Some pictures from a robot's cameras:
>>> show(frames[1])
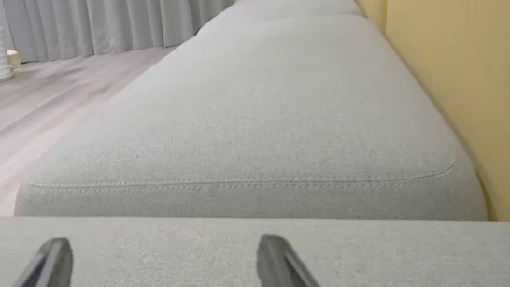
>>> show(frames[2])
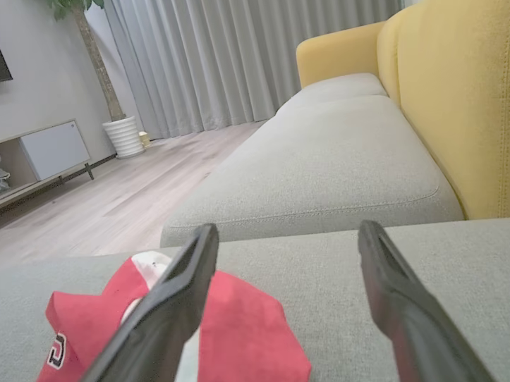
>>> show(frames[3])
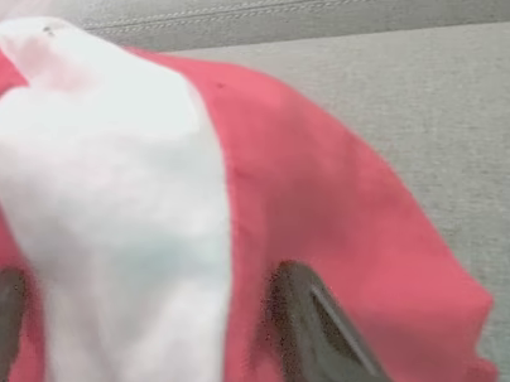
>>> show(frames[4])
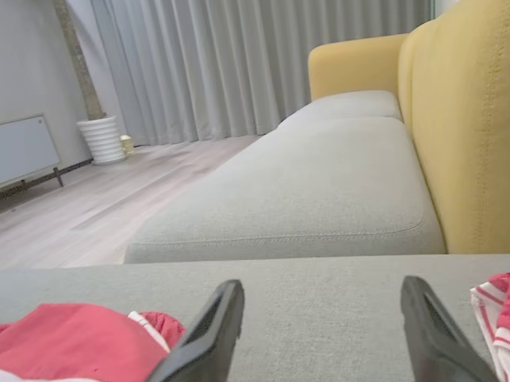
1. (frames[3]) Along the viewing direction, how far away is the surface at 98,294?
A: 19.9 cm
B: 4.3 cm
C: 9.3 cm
C
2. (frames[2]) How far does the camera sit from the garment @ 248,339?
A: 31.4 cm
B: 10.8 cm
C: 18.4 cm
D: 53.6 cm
C
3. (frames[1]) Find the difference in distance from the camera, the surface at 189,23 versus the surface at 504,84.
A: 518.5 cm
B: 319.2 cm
B
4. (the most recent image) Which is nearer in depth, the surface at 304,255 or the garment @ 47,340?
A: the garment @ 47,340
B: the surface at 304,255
A
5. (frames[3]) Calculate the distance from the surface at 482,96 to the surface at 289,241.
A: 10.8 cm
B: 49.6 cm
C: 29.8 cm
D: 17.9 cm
D
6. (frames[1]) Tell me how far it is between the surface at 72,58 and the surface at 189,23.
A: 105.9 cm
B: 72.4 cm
A
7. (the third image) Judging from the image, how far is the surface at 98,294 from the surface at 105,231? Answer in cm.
1.0 cm.
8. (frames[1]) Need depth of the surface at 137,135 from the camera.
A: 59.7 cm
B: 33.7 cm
A
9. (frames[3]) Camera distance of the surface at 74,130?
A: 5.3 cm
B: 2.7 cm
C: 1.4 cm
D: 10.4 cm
D
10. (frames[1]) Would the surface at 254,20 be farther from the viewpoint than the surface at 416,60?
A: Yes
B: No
A
